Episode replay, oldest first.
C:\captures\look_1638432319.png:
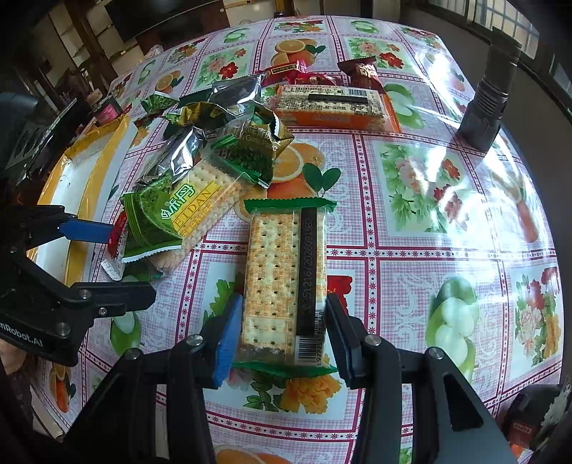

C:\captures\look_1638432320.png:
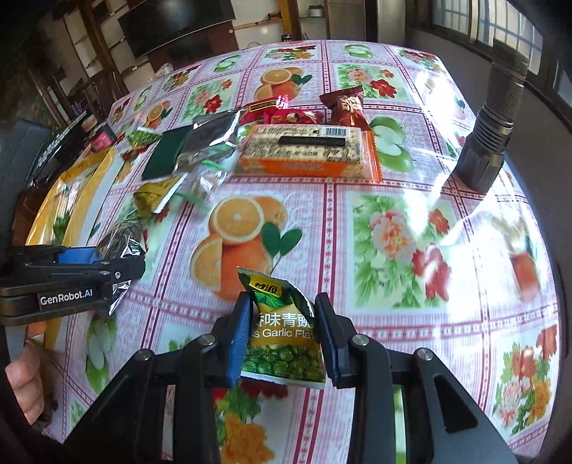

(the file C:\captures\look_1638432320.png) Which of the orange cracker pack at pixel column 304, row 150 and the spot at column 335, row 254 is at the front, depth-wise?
the spot at column 335, row 254

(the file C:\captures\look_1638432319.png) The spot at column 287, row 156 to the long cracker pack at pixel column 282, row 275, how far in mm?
roughly 106 mm

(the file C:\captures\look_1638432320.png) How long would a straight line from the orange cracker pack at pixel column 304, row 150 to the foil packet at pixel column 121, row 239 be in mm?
roughly 168 mm

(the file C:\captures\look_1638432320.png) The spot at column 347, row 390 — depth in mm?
roughly 99 mm

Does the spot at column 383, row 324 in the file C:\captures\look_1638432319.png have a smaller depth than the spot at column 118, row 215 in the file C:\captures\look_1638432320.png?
yes

